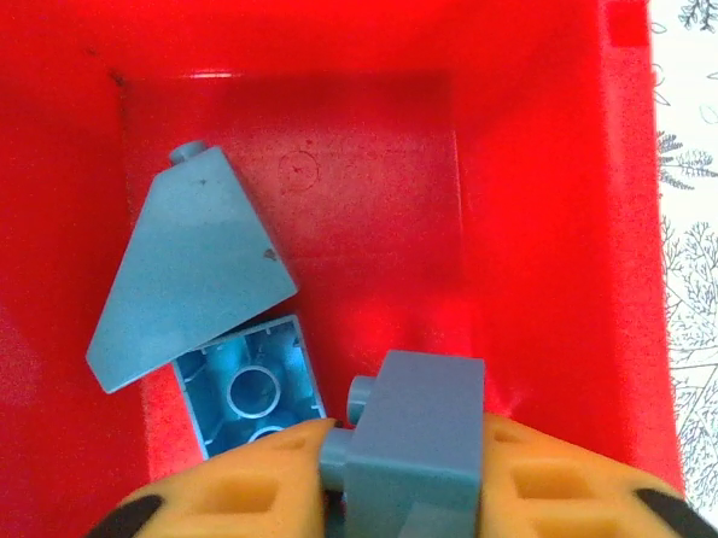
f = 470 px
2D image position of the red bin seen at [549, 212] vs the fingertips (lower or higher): higher
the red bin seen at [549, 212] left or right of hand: right
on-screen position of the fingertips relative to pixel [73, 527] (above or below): above
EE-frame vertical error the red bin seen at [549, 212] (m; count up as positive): +0.039
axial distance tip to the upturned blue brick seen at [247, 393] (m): 0.024
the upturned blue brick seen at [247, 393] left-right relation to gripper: left
